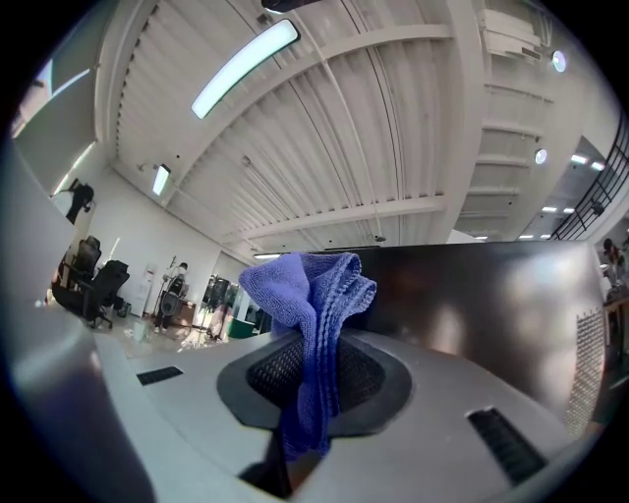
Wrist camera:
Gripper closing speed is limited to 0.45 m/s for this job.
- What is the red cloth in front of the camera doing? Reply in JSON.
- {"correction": "the cloth is blue-purple, not red", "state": "bunched up and hanging down in front of the camera"}
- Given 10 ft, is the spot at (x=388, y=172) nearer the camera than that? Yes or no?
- yes
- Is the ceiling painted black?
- No, the ceiling is white.
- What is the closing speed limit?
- 0.45 m/s
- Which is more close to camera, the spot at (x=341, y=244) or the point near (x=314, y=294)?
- the point near (x=314, y=294)
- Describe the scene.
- A wide fisheye view shows a blue-purple cloth bunched up and hanging over a grey surface with dark mesh parts. Behind it is a large, bright room with a white ribbed ceiling, long light fixtures and white walls. Dark office chairs and other equipment stand off to the left.
